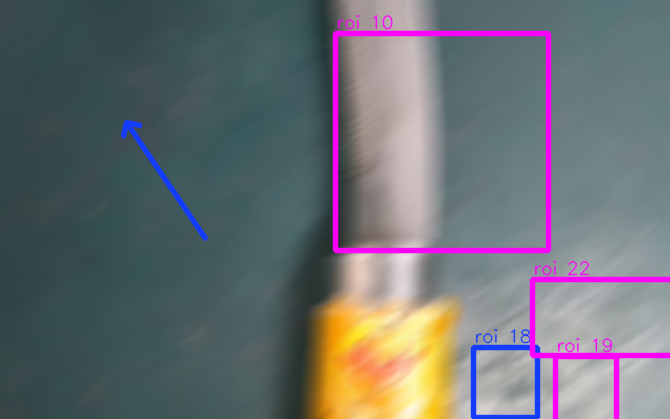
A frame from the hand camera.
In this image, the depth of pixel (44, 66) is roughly 0.10 m.
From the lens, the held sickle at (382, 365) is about 0.07 m away.
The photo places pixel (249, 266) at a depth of 0.10 m.
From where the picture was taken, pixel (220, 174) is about 0.10 m away.
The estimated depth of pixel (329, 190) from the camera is 0.10 m.
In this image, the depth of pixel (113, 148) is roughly 0.10 m.
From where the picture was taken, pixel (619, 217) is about 0.10 m away.
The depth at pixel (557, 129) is 0.11 m.
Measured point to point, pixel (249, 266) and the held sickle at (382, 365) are 0.03 m apart.
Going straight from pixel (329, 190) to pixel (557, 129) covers 0.04 m.
